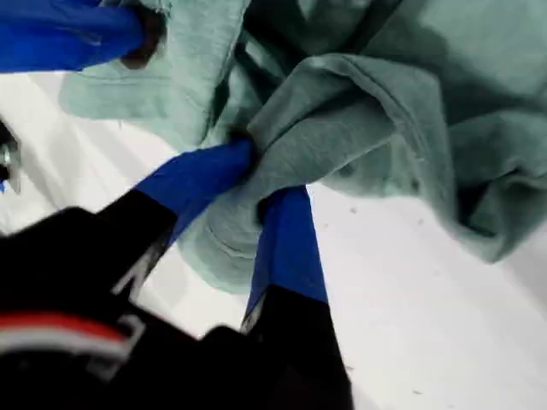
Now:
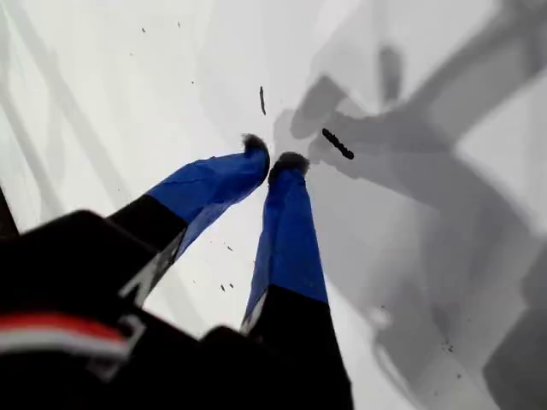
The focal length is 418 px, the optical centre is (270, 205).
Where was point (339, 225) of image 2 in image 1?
out of view
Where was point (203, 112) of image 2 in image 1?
[444, 298]
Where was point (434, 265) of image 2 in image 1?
out of view
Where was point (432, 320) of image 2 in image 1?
out of view
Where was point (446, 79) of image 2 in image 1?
out of view
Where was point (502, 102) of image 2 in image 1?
out of view
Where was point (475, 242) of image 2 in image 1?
out of view
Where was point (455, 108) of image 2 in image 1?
out of view
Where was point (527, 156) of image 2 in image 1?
out of view
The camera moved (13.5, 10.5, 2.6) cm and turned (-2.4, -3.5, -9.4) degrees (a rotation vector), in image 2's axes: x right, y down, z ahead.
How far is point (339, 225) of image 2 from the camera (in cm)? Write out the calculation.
Same point in image 1: out of view, so can't triangulate
Depth ≈ 16.7 cm
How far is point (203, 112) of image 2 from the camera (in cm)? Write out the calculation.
Same point in image 1: (444, 298)
Lens distortion: small
Corrected for the turn = (444, 298) rotated by (2.4, 3.5, 9.4) degrees = (456, 312)
Disparity in x = 456 - 203 = 253 px
Pixels from centre = 456 - 270 = 186 px
Depth = (focal length * move right - pixels from centre * move ahead) / disparity = (418 * 13.5 - 186 * 2.6) / 253 = (5643 - 483.6) / 253 = 5159.4 / 253 = 20.4 cm
